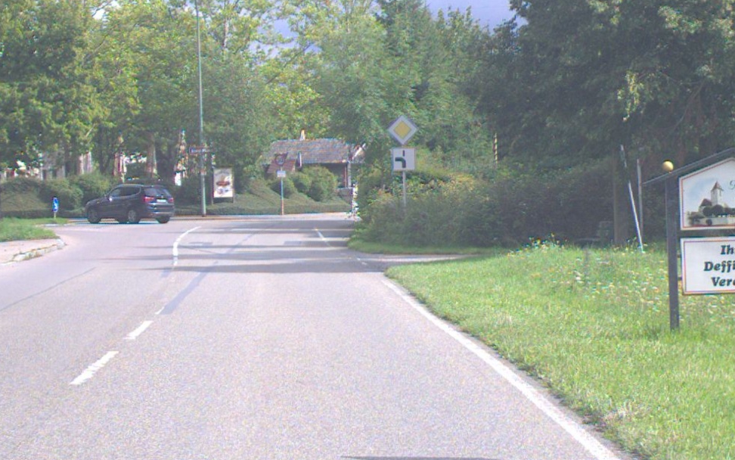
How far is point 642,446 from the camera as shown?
13947 millimetres

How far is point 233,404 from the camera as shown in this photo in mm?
16831

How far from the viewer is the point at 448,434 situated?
1489 cm

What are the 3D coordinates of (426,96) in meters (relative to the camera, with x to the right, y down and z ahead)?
(1.68, -3.74, 72.91)

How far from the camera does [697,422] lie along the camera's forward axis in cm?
1469

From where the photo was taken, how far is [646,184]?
51.7 metres

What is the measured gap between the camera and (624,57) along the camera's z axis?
49898 millimetres

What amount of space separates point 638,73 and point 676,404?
32.9 m

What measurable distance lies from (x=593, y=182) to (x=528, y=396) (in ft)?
148

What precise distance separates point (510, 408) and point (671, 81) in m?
31.8

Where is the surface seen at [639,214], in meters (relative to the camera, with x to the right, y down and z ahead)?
(5.43, -0.31, 51.66)

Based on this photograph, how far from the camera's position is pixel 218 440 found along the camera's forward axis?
14.5m

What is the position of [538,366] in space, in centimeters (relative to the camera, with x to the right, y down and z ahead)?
(134, 106, 2024)

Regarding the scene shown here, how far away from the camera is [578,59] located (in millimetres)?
50544

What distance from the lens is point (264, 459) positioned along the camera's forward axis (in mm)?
13469

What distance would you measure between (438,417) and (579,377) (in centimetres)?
254

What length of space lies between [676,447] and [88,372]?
758 cm
